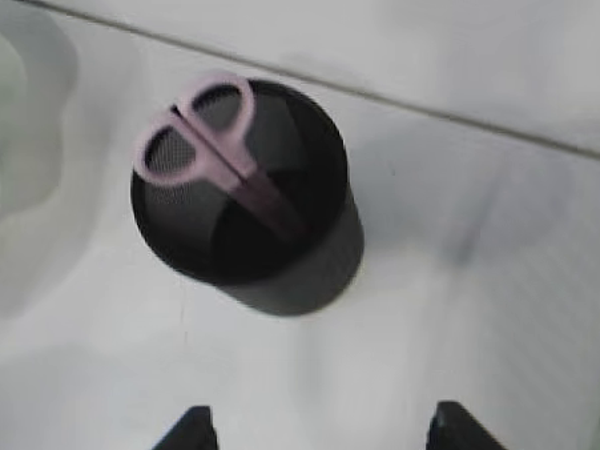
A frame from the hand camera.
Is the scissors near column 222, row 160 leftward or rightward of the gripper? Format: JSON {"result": "left"}
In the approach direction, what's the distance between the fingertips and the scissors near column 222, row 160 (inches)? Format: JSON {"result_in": 6.3}
